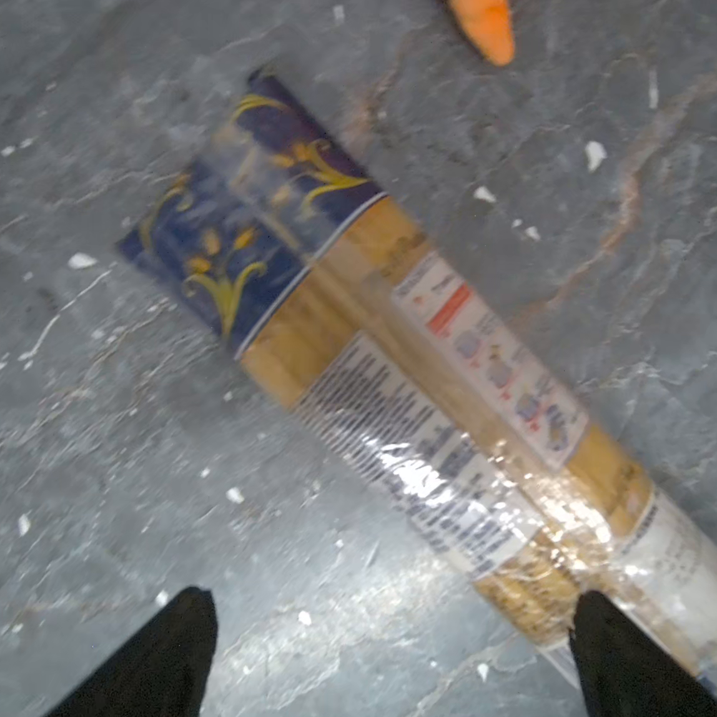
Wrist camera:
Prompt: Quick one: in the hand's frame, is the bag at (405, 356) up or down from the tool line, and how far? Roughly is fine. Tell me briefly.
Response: The gripper should go 1 in up.

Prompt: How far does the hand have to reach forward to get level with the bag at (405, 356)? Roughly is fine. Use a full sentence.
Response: The axial distance from the jaws to the bag at (405, 356) is 3 in.

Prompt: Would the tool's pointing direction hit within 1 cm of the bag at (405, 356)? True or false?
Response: false

